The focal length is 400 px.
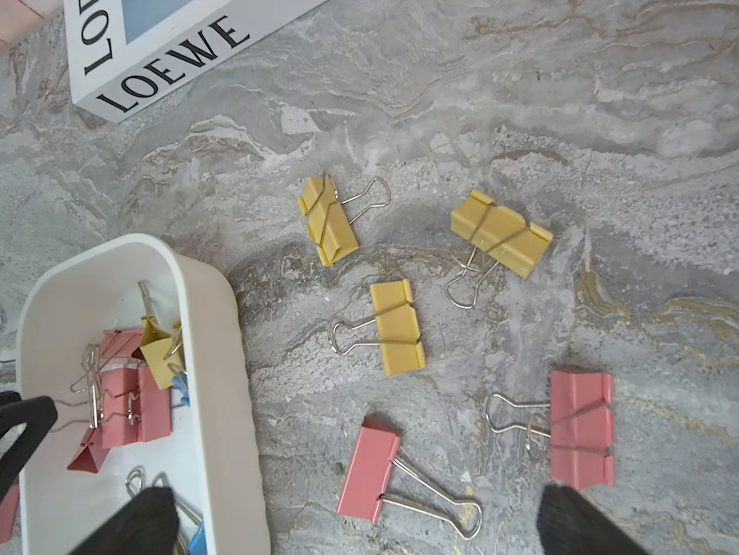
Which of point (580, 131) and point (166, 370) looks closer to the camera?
point (580, 131)

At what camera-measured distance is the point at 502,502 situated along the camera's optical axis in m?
0.223

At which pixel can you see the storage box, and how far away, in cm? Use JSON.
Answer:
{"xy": [220, 359], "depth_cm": 25.1}

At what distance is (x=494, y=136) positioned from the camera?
244mm

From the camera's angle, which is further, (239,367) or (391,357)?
(239,367)

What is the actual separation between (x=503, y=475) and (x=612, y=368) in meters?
0.079

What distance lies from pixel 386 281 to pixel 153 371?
17.1cm

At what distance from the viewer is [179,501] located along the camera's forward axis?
29.7 cm

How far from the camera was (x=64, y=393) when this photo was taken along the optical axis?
0.299 m

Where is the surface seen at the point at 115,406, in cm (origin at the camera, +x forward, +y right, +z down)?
(28.1, -18.1, 8.5)

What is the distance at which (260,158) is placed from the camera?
0.305m

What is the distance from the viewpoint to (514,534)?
21.9 cm

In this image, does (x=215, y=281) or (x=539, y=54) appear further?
(x=215, y=281)

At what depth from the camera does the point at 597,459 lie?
20.0 centimetres

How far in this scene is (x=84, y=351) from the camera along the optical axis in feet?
1.039

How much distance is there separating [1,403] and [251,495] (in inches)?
5.71

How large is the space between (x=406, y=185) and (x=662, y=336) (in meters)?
0.159

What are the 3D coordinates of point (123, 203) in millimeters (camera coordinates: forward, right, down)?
(354, -221, -61)
